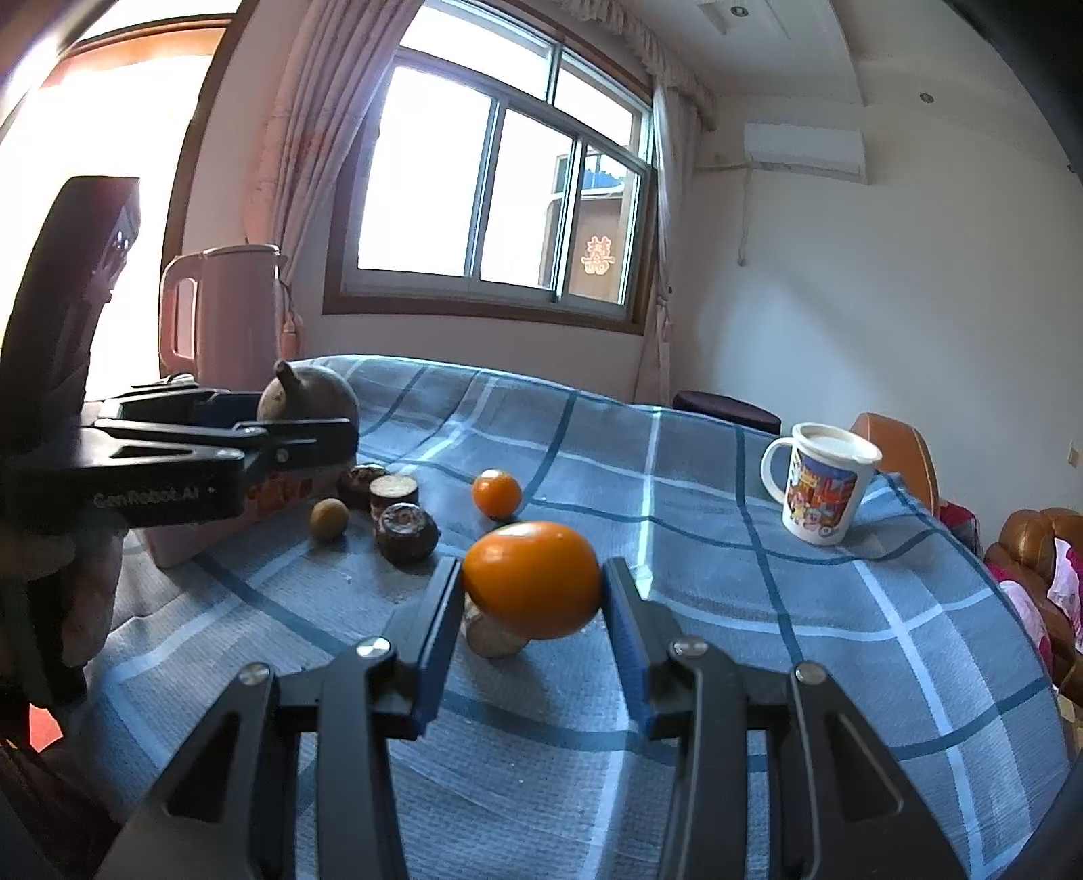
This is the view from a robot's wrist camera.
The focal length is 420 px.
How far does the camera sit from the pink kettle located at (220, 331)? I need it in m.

0.412 m

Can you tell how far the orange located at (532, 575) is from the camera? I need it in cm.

10.3 cm

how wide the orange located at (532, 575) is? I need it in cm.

3.7 cm

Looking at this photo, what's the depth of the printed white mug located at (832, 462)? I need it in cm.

28.9 cm

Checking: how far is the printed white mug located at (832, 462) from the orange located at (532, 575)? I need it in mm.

323 mm

